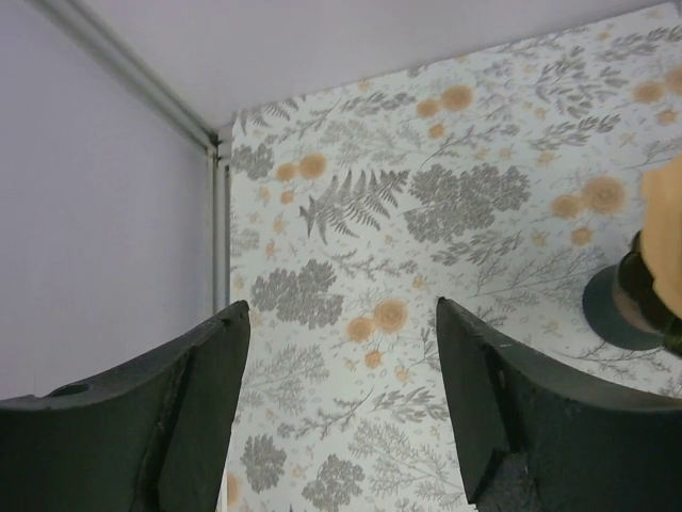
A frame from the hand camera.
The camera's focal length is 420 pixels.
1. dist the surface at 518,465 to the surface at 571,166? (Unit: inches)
19.5
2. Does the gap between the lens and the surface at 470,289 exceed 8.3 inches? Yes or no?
Yes
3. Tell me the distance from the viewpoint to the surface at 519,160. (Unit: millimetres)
511
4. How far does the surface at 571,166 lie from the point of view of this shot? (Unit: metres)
0.491
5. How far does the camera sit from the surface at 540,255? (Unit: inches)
18.6
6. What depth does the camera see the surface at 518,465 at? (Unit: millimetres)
80
